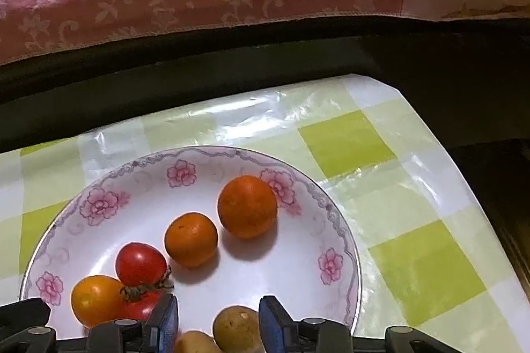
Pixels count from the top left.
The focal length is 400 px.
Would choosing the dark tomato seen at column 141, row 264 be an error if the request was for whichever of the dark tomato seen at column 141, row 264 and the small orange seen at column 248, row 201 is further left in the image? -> no
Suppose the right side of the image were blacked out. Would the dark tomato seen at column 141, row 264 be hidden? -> no
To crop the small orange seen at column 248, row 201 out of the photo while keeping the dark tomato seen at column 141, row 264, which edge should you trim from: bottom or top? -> top
